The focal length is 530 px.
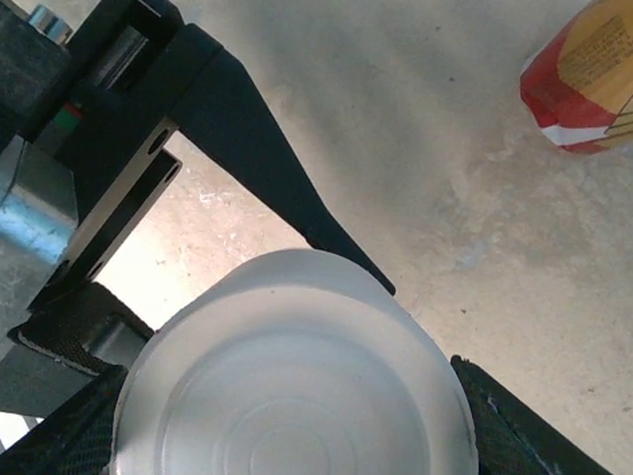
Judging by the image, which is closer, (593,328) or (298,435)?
(298,435)

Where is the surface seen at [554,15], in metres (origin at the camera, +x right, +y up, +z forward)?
(0.141, 0.131, 0.311)

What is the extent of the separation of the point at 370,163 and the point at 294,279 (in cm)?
24.5

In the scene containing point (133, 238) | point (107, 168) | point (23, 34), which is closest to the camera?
point (23, 34)

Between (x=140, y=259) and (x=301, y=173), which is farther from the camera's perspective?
(x=140, y=259)

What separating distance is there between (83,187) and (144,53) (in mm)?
34

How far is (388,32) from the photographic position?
1.048 ft

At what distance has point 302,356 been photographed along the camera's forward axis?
0.259 ft

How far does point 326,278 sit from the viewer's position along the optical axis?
3.53 inches

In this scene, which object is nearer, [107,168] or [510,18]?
[107,168]

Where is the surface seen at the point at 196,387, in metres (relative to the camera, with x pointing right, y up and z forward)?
(-0.018, -0.022, 0.078)

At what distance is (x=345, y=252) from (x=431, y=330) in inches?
7.80

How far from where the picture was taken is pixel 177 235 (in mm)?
330

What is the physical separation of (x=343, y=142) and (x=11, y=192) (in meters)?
0.27

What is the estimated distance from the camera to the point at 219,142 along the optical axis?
117 mm

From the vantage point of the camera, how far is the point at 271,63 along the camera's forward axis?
12.82 inches

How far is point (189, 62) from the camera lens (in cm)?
11.3

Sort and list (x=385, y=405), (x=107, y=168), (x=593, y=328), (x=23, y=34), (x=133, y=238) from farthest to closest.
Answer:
1. (x=133, y=238)
2. (x=593, y=328)
3. (x=107, y=168)
4. (x=385, y=405)
5. (x=23, y=34)

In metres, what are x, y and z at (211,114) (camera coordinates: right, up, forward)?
(-0.024, 0.027, 0.115)

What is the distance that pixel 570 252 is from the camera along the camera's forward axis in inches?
12.26

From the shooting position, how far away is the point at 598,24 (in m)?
0.21

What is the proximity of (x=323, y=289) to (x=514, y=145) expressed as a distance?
267mm
